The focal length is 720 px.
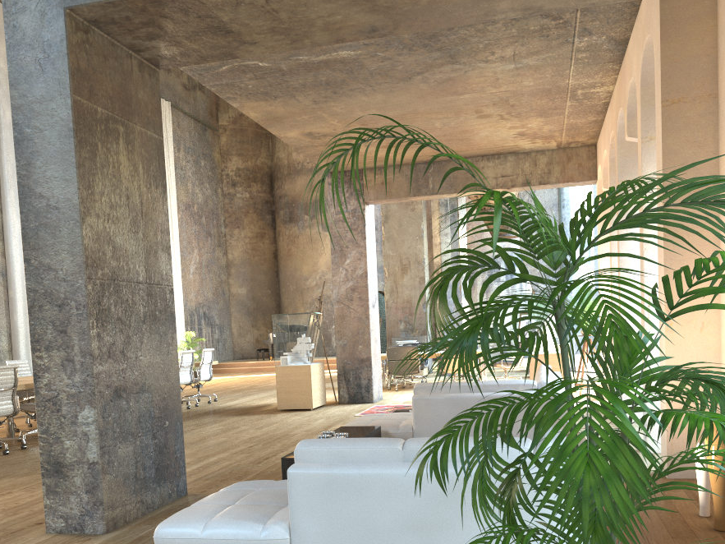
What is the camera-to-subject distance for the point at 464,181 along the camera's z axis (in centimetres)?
1178

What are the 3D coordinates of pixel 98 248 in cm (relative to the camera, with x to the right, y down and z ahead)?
(-170, -14, 474)

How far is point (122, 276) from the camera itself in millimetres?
4973

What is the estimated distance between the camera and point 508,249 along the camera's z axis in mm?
1989

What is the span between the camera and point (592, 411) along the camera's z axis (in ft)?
5.51

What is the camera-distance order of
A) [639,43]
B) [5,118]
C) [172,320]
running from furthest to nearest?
[5,118] → [639,43] → [172,320]

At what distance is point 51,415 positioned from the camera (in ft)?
15.0

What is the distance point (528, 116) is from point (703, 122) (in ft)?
14.2

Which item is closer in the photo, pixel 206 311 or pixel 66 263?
pixel 66 263

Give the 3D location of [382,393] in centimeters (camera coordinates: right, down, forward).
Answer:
(35, 212, 1255)

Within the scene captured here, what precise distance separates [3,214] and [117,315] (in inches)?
510

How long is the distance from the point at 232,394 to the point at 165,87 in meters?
12.6

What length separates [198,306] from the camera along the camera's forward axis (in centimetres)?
2478

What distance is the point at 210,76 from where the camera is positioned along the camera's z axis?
767cm

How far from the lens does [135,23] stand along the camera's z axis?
4.95 m

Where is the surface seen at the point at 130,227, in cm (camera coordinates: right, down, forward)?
(-162, -30, 513)

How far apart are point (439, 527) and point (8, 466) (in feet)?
19.4

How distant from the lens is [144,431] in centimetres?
501

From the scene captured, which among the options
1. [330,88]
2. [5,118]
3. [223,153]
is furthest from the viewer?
[223,153]

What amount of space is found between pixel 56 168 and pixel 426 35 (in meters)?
3.68

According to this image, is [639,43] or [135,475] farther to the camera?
[639,43]

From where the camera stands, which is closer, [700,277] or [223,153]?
[700,277]

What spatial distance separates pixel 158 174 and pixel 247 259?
22294 millimetres
